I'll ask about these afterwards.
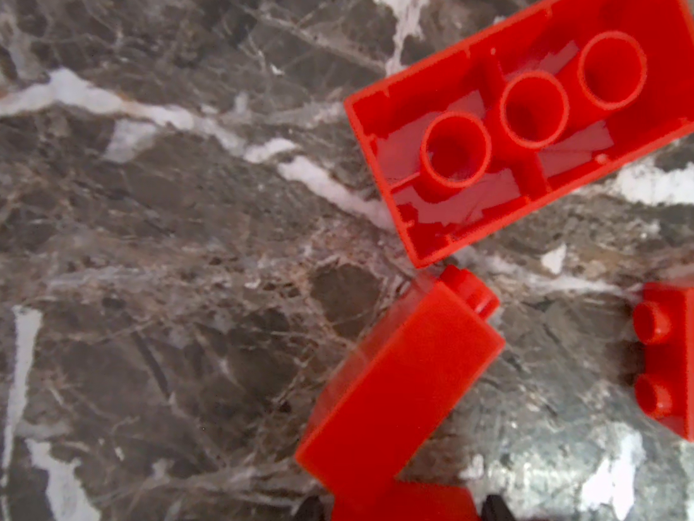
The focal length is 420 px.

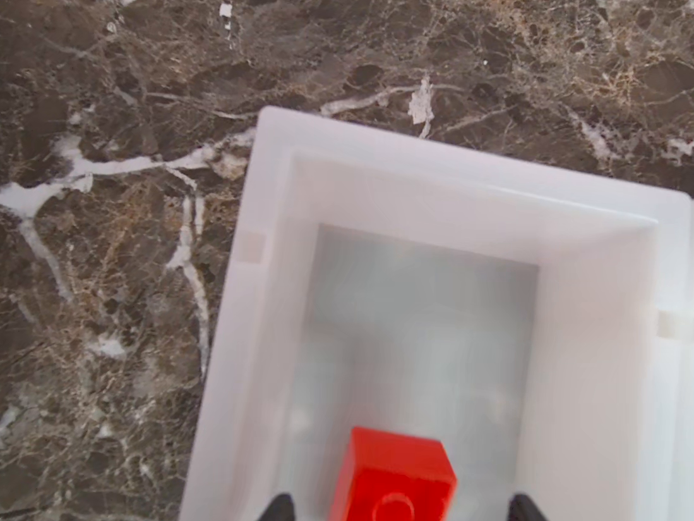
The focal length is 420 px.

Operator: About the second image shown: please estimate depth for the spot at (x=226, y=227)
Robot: 7.6 inches.
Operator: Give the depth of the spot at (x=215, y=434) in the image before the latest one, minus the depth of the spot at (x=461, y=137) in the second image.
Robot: -3.4 inches.
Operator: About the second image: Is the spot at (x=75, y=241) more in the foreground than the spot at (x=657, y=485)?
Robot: No.
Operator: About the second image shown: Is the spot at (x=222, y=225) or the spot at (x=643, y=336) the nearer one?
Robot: The spot at (x=643, y=336).
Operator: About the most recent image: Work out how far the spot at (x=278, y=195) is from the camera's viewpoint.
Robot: 4.4 inches.
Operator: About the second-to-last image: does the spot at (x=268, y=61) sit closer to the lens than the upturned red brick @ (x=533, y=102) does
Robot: No.
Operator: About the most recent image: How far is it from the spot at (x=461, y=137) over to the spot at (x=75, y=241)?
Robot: 6.7 inches.
